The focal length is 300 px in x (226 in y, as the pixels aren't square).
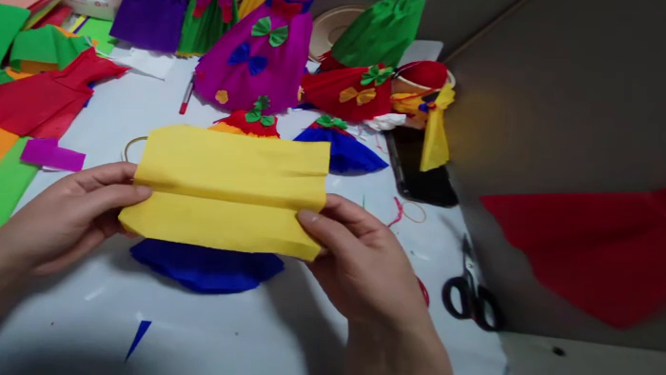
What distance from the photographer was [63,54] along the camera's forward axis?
0.276 m

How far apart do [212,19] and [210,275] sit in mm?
467

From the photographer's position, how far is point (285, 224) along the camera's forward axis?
0.791ft

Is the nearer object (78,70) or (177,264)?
(177,264)

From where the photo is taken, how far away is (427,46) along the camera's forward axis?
1.943 ft

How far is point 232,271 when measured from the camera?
285 mm

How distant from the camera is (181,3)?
34.9cm

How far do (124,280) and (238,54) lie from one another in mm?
366

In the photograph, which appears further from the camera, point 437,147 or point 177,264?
point 437,147

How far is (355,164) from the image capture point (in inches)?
17.33

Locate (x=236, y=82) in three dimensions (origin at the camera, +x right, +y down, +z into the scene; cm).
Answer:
(-11.4, -18.3, 36.3)

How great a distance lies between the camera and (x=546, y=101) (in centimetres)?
70.1

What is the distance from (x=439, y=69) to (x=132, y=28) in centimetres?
51.6

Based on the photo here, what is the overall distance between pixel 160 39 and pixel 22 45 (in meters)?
0.207

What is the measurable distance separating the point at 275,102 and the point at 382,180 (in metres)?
0.215

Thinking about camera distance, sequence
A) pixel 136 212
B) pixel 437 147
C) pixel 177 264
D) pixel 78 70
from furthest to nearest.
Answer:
pixel 437 147 > pixel 78 70 > pixel 177 264 > pixel 136 212

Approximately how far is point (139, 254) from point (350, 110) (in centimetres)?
40.7

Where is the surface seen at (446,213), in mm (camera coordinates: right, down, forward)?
(141, 40, 530)

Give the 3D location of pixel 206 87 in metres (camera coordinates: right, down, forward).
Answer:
(-0.169, -0.191, 0.386)

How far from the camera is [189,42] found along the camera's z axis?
396mm

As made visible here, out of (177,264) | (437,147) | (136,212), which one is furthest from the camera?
(437,147)

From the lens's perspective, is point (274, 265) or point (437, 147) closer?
point (274, 265)

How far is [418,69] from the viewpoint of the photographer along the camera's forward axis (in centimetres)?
55.3
